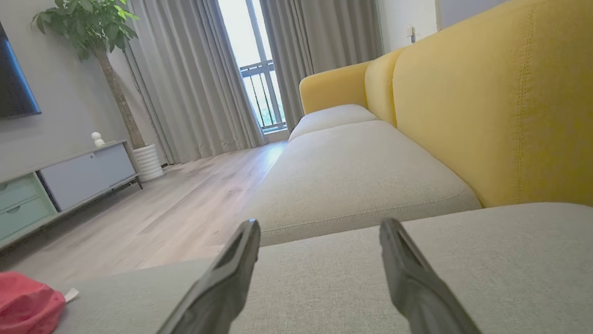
In the actual world, the point at <119, 34> is how far from the plant located at <86, 18>? Reply in plain English. If something is missing from the image, reply "not visible".
Answer:
Somewhere around 27 cm.
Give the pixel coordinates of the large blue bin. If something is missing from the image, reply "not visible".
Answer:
not visible
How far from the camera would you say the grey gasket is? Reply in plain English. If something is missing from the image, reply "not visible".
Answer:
not visible
I'm trying to figure out if the point at <481, 46> or the cabinet is closer to the camera. Which? Reply in plain English. If something is missing from the image, reply "not visible".
Answer:
It looks like the point at <481, 46> is nearer.
Where in the image can you see any seat? If something is missing from the image, reply "not visible".
Answer:
<322, 325>
